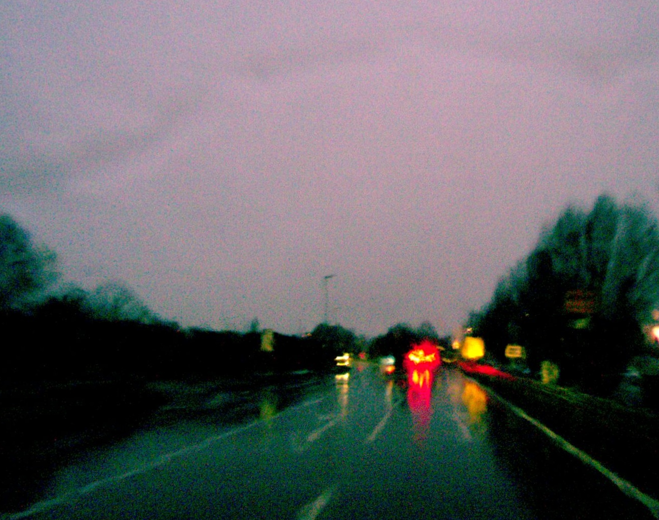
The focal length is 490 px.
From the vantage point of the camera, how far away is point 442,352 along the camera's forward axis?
5142 cm

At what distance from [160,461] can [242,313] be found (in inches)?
1168

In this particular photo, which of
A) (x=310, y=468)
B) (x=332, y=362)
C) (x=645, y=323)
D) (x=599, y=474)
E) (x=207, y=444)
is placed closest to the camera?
(x=599, y=474)

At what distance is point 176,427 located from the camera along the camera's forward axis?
33548 mm

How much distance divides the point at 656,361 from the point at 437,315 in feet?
78.7

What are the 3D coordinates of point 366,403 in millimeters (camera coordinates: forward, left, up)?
(32233, -2463, -9462)

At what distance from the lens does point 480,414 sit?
140 feet

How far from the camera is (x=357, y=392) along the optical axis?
32299 millimetres

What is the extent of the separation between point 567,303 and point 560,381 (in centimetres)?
208

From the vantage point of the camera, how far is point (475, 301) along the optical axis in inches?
1755

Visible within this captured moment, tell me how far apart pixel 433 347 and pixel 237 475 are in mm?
58032

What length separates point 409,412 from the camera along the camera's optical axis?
31.9m

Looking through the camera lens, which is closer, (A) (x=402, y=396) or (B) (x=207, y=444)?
(B) (x=207, y=444)

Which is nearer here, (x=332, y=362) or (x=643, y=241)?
(x=643, y=241)

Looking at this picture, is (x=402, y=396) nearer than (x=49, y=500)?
No

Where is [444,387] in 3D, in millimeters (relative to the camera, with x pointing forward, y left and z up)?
(50654, -12282, -13441)

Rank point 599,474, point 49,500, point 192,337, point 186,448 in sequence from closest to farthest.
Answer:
point 599,474
point 49,500
point 186,448
point 192,337

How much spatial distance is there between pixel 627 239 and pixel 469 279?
27577 millimetres

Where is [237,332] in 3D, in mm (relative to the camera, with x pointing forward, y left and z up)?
(36344, 6170, -5155)

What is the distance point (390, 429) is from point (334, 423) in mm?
22627

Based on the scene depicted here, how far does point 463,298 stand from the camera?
44.9 metres

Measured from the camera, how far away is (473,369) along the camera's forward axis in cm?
4367

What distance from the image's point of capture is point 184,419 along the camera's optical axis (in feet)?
111
